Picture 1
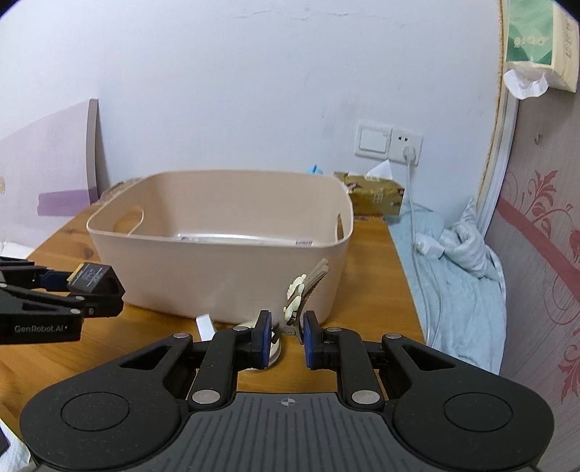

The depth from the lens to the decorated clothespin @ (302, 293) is 5.3 in.
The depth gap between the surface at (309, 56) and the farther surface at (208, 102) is 3.5 in.
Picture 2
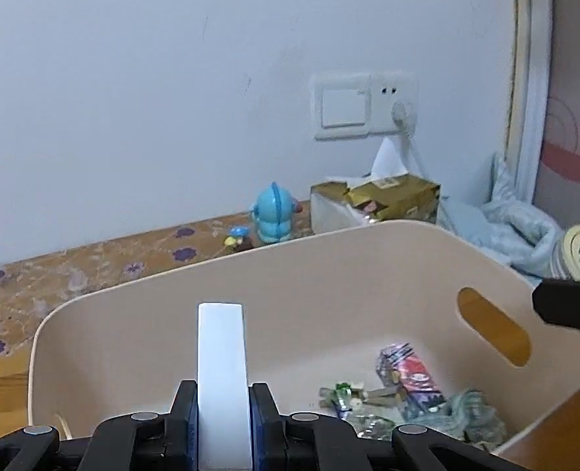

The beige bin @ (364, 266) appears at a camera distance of 15.0 in.
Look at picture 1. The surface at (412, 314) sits 12.5 in from the camera.
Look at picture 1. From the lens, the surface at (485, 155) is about 22.6 in away.
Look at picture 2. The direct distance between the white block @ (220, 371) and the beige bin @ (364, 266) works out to 10.2 in.
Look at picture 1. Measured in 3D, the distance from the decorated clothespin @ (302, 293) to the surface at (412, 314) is 9.7 in.
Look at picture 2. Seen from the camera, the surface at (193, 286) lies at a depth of 12.7 in.
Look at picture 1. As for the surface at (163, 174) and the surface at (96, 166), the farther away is the surface at (96, 166).
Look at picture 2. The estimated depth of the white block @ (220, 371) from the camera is 5.3 in.
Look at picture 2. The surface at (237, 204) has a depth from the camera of 26.4 in.
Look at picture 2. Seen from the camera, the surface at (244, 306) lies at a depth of 13.6 in.
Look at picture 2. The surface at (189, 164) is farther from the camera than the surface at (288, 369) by 9.3 in.
